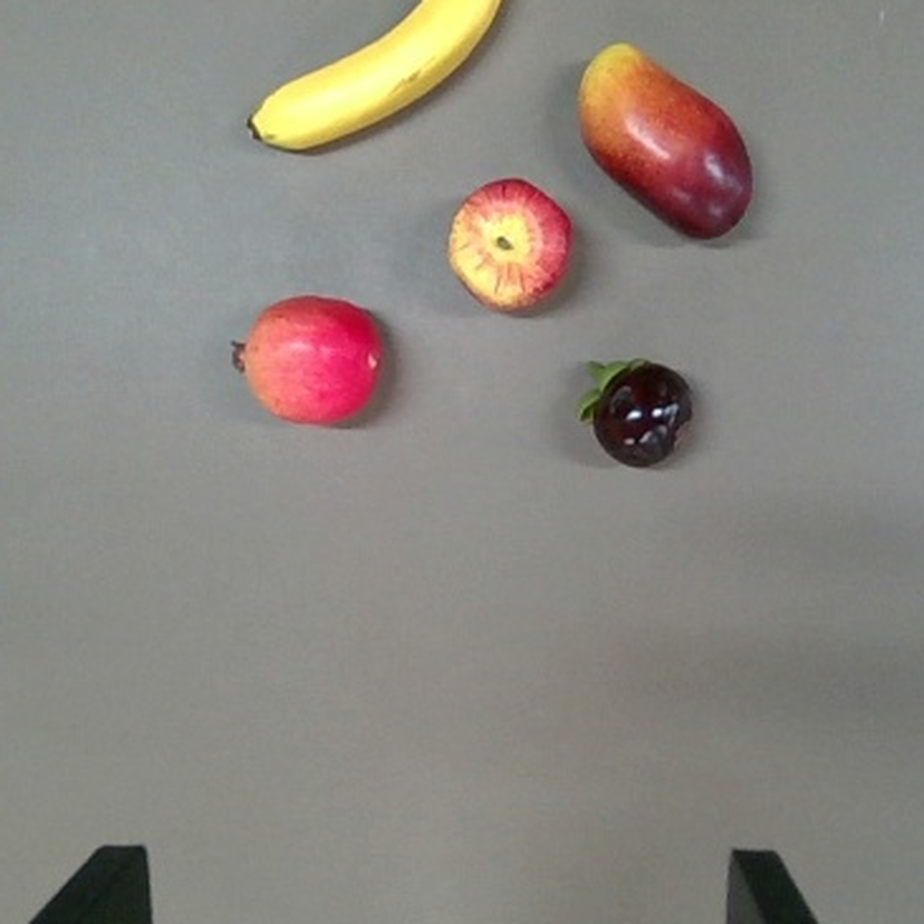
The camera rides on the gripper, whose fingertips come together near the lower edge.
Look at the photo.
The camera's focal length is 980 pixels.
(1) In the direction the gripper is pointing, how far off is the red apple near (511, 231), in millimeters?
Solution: 393mm.
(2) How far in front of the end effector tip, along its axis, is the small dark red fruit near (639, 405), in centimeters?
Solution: 40cm.
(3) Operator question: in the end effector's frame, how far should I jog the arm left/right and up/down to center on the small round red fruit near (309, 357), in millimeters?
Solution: Left by 99mm; up by 126mm.
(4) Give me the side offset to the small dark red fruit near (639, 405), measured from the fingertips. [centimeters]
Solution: Right by 9cm.
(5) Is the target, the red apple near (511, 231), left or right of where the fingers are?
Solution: Right.
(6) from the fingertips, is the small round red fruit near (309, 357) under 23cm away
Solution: No.
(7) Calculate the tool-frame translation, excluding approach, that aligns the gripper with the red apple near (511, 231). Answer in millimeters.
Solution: Right by 16mm; up by 194mm.
